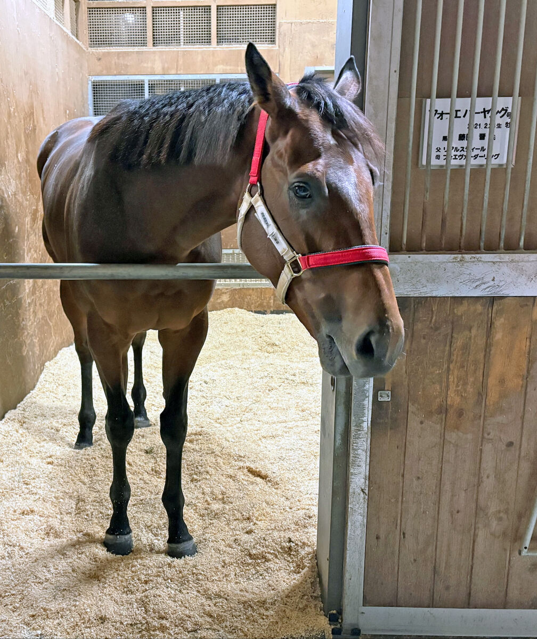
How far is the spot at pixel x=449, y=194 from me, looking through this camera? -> It's about 238.0 cm away.
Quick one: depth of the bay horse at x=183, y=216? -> Approximately 253.2 cm.
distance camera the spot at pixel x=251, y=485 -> Its depth is about 356.2 cm.
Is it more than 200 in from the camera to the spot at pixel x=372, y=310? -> No
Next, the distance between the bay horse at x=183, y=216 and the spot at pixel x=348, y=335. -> It's about 83.7 cm.
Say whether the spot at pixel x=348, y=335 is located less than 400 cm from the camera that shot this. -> Yes
